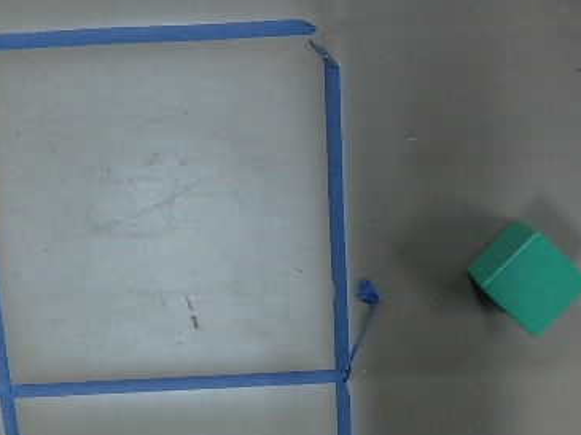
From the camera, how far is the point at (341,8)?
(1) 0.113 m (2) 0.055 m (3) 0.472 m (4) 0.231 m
3
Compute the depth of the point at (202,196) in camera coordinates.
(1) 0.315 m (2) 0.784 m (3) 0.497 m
3
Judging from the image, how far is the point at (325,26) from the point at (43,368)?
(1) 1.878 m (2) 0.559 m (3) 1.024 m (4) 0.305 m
4
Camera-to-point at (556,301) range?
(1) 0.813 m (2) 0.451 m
2
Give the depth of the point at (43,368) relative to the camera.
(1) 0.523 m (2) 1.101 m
1
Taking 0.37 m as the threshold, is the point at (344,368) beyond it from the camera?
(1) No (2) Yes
2
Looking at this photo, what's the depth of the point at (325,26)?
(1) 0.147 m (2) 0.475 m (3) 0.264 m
2
